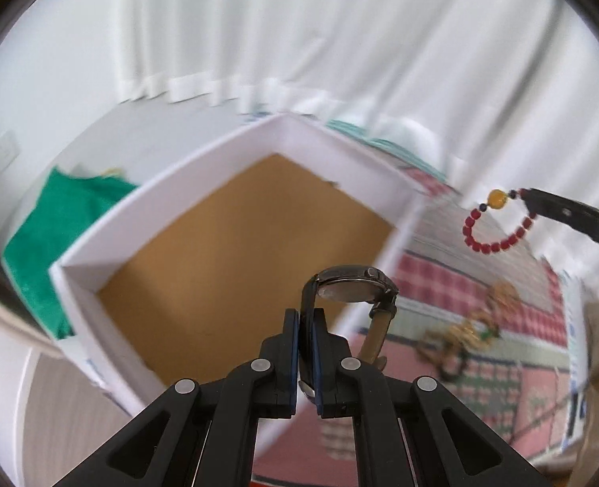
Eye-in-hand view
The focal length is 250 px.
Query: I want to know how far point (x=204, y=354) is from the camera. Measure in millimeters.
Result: 270 mm
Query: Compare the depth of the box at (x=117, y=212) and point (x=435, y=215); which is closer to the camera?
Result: the box at (x=117, y=212)
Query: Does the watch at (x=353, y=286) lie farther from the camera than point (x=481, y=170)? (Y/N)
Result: N
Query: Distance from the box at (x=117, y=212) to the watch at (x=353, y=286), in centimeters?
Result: 30.0 cm
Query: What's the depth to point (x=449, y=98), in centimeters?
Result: 44.4 cm
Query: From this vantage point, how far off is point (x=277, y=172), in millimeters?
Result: 469 mm
